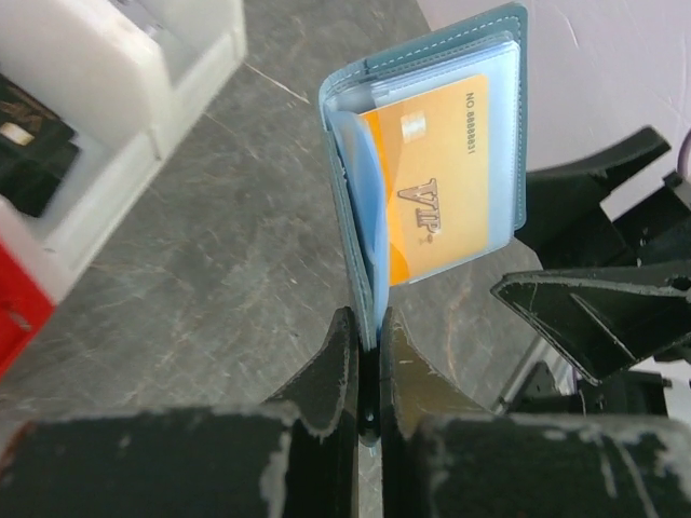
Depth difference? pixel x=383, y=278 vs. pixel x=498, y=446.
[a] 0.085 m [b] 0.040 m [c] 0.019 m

a

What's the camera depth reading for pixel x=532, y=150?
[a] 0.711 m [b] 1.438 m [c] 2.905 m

a

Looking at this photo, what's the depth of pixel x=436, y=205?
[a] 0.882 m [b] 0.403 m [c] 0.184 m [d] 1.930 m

c

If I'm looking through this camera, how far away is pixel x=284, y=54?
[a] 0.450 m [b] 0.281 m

a

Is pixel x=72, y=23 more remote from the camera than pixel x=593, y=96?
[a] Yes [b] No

b

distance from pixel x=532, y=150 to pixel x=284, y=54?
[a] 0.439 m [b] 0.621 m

a

